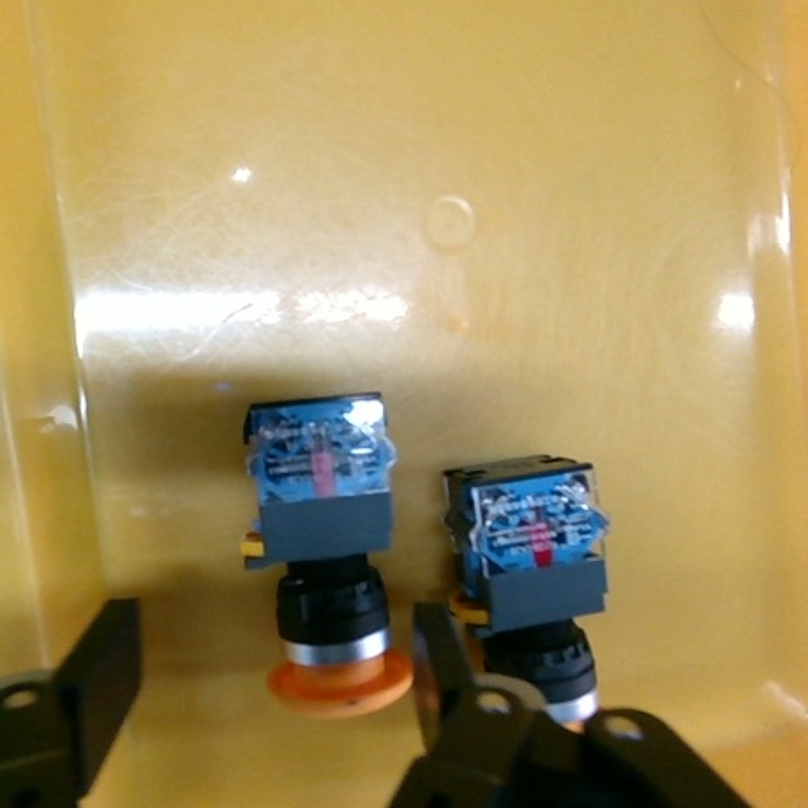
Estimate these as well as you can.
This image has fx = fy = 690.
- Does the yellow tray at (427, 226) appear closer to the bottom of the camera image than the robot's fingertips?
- no
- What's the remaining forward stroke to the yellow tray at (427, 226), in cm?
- around 4.4 centimetres
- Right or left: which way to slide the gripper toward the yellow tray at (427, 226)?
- right
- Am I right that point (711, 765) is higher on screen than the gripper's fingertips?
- no
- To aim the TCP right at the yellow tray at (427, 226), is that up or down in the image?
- up
